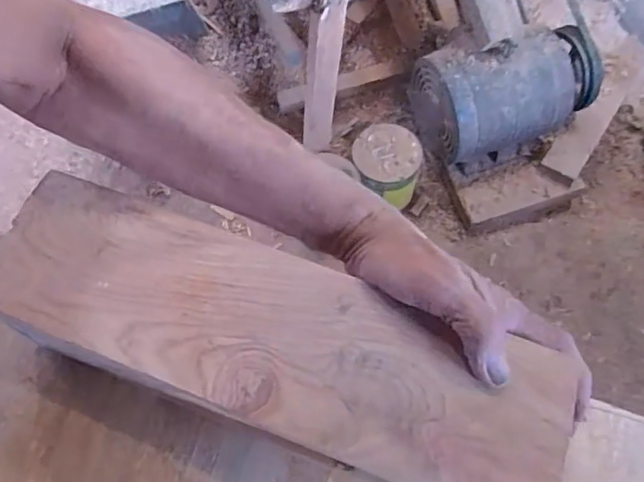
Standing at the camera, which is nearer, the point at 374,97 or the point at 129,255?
the point at 129,255

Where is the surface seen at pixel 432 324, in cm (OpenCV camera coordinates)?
(6.4, 4.9, 31.7)

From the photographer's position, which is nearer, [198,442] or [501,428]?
[501,428]

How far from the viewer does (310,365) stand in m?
0.309

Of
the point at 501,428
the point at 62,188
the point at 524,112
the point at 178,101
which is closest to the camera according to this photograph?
the point at 501,428

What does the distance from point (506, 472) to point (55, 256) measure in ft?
0.956

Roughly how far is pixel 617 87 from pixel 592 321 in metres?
0.592

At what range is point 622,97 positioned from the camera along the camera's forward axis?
1352mm

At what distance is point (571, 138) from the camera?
50.31 inches

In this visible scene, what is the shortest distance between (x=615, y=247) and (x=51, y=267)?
1.316 m

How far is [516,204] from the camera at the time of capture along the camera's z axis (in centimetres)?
128.3

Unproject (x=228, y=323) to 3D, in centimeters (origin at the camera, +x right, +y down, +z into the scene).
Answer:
(-5.5, 4.9, 31.9)

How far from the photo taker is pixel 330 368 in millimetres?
308

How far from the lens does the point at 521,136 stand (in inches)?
47.85

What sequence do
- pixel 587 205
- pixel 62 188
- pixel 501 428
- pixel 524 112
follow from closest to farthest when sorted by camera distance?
pixel 501 428
pixel 62 188
pixel 524 112
pixel 587 205

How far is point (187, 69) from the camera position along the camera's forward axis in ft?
1.099

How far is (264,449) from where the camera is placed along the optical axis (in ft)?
1.262

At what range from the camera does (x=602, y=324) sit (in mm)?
1231

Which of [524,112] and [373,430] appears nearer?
[373,430]

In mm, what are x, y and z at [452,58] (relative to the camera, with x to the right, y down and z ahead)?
(283, -396, 1165)

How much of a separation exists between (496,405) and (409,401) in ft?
0.155

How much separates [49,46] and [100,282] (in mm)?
141

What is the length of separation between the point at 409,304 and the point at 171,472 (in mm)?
210
